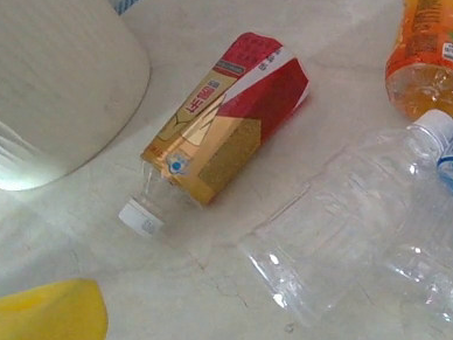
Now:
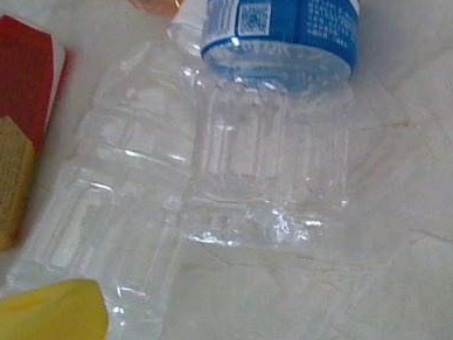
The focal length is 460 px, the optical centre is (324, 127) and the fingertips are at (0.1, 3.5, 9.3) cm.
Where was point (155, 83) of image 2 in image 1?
[398, 158]
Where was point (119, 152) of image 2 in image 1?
[359, 190]
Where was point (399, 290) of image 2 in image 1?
out of view
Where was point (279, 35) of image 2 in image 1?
out of view
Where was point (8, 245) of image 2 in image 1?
[207, 203]
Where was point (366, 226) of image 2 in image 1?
out of view
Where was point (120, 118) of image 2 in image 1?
[367, 169]
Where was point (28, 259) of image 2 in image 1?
[275, 229]
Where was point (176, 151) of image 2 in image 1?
[394, 209]
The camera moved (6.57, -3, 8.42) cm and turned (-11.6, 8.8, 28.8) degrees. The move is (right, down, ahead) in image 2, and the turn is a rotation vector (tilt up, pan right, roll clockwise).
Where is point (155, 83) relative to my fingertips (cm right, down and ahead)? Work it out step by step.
In image 1: (398, 158)
Lens distortion: small
Corrected for the turn = (398, 158) rotated by (11.6, -8.8, -28.8) degrees = (313, 46)
Parallax in x = 313 − 155 = 158 px
Pixels from centre = 313 − 324 = -11 px
Depth = (focal length × move right − pixels from centre × move ahead) ÷ parallax = (460 × 6.57 − (-11) × 8.42) ÷ 158 = (3022.2 − (-92.62)) ÷ 158 = 3114.82 ÷ 158 = 19.7 cm
Right of the camera = (x − centre x) × depth ÷ focal length = (155 − 324) × 19.7 ÷ 460 = -7.2 cm
Down from the camera = (y − centre y) × depth ÷ focal length = (83 − 127) × 19.7 ÷ 460 = -1.9 cm
Offset = (right, down, depth) − fingertips = (-7.2, -1.9, 19.7) − (0.1, 3.5, 9.3) = (-7.3, -5.4, 10.4) cm
Between the fingers? no
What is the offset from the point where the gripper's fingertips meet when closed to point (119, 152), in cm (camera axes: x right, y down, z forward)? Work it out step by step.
In image 1: (359, 190)
Lens distortion: small
Corrected for the turn = (359, 190) rotated by (11.6, -8.8, -28.8) degrees = (294, 93)
Parallax in x = 294 − 119 = 175 px
Pixels from centre = 294 − 324 = -30 px
Depth = (focal length × move right − pixels from centre × move ahead) ÷ parallax = (460 × 6.57 − (-30) × 8.42) ÷ 175 = (3022.2 − (-252.6)) ÷ 175 = 3274.8 ÷ 175 = 18.7 cm
Right of the camera = (x − centre x) × depth ÷ focal length = (119 − 324) × 18.7 ÷ 460 = -8.3 cm
Down from the camera = (y − centre y) × depth ÷ focal length = (152 − 127) × 18.7 ÷ 460 = 1.0 cm
Offset = (right, down, depth) − fingertips = (-8.3, 1.0, 18.7) − (0.1, 3.5, 9.3) = (-8.4, -2.5, 9.4) cm
Between the fingers? no
